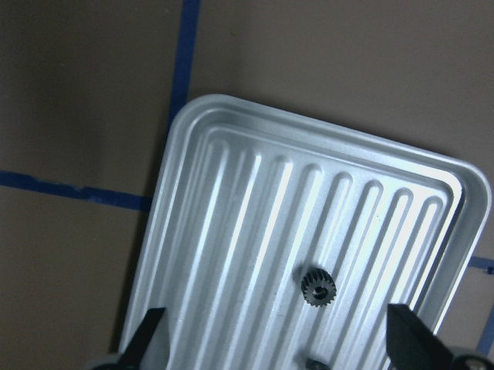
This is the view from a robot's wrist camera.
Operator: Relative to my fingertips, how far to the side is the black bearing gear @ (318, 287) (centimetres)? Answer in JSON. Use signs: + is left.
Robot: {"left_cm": -3.2}
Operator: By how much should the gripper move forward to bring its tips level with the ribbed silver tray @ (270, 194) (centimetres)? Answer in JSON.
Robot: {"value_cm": 6.7}
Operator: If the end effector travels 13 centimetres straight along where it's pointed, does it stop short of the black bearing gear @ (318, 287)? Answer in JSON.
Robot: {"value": false}
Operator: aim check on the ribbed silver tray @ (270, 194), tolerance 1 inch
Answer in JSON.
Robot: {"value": false}
